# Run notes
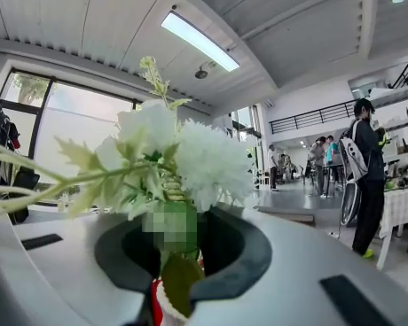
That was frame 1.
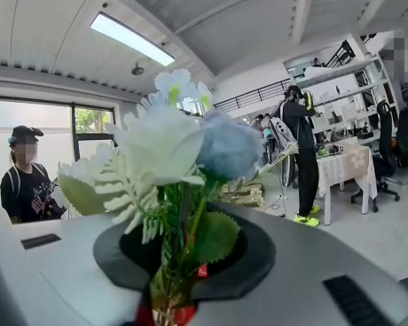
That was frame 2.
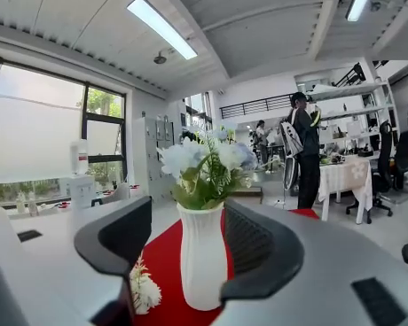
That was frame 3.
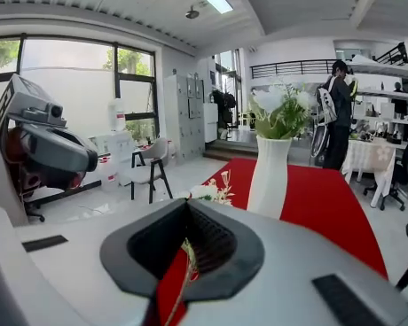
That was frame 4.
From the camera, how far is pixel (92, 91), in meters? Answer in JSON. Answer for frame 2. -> {"value_m": 1.81}
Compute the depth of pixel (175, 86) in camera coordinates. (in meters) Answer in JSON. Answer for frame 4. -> {"value_m": 2.29}
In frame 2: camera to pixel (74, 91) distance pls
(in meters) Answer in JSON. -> {"value_m": 1.55}
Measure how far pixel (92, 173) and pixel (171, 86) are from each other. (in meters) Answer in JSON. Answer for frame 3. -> {"value_m": 2.91}
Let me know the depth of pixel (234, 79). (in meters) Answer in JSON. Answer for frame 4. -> {"value_m": 4.85}
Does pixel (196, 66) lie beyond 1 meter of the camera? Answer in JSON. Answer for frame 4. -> {"value": true}
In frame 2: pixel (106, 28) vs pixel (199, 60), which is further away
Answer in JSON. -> {"value": "pixel (199, 60)"}
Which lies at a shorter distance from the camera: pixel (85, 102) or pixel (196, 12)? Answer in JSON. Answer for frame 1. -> {"value": "pixel (196, 12)"}
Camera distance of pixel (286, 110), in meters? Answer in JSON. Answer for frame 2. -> {"value_m": 1.35}
